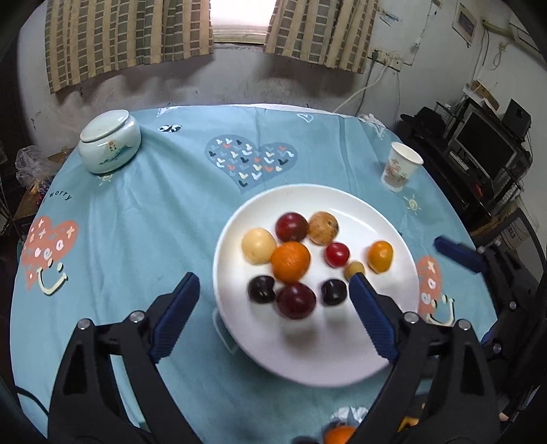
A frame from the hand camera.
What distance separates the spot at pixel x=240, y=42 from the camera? 65.8 centimetres.
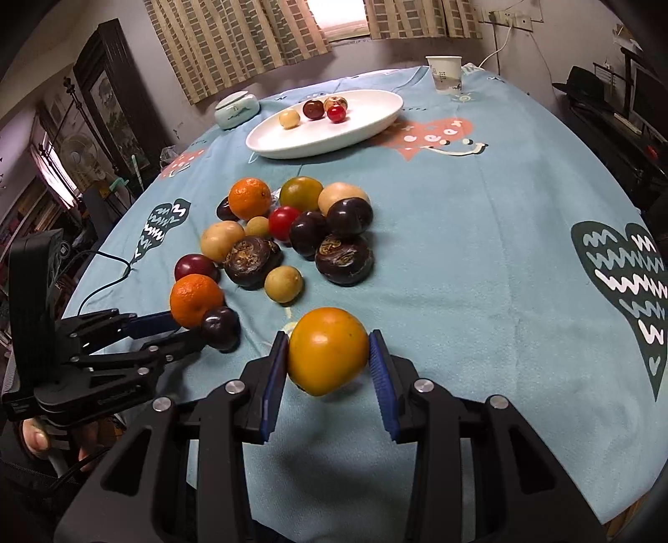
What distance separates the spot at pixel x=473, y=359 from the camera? 11.9 centimetres.
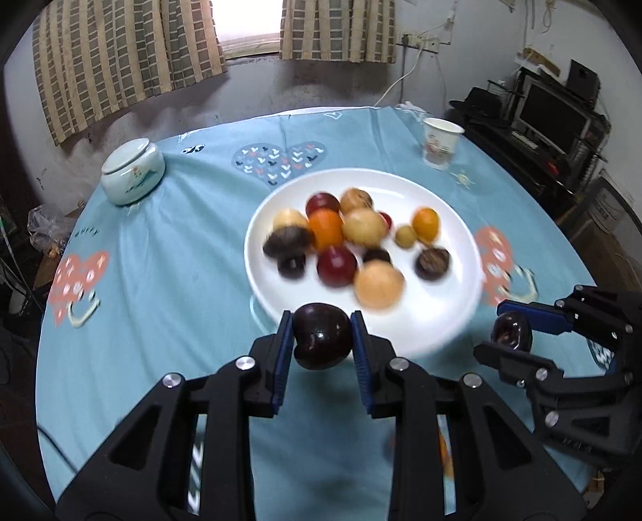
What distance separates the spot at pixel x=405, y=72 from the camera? 87.4 centimetres.
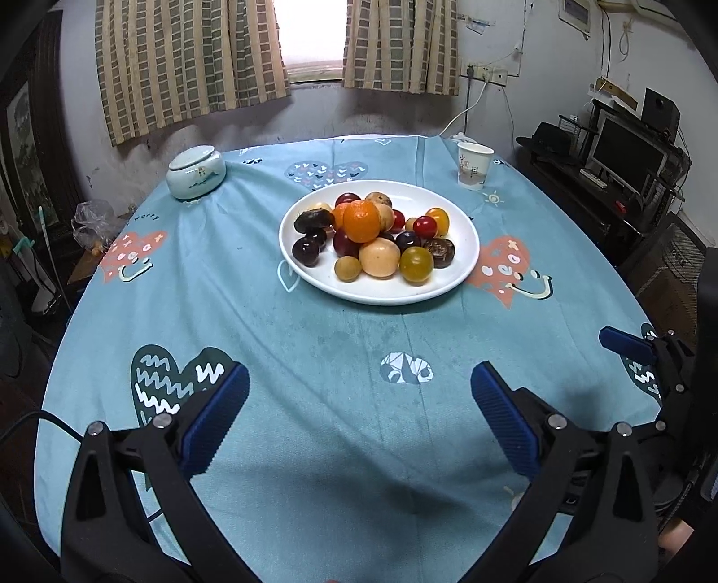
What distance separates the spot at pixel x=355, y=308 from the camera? 28.9 centimetres.
